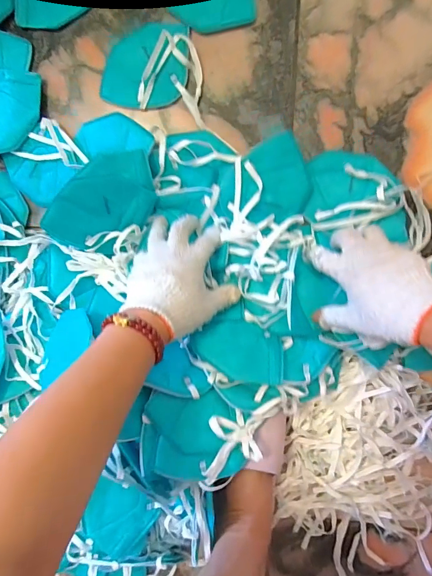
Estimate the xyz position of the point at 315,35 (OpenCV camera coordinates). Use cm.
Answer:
(12.7, -32.2, 44.9)

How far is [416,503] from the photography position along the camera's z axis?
47.9cm

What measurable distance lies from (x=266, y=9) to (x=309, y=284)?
14.10 inches

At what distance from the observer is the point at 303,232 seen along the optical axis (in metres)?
0.47

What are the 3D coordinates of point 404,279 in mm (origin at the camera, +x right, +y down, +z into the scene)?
(186, -9, 349)

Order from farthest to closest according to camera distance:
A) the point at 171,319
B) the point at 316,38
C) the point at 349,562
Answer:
the point at 349,562
the point at 316,38
the point at 171,319

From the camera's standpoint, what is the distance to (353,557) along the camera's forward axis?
0.50m

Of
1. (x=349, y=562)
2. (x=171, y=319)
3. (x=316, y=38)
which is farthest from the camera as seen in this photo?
(x=349, y=562)

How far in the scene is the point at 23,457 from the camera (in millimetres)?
230

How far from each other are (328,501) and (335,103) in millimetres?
534

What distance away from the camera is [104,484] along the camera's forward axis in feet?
1.53

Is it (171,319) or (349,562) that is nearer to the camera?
(171,319)

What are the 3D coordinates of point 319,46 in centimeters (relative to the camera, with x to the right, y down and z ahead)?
(13.3, -30.8, 45.0)

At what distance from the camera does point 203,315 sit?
39.1 cm

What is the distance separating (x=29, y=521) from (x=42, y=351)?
0.898ft

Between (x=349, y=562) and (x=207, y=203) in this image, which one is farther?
(x=349, y=562)

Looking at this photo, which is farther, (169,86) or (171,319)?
(169,86)

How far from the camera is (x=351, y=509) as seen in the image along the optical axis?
0.48 metres

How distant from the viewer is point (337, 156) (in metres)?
0.46

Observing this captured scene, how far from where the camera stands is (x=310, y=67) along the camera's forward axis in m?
0.45

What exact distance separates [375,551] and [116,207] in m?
0.60

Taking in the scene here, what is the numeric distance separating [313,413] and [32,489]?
34.6 centimetres

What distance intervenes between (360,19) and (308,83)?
0.10 meters
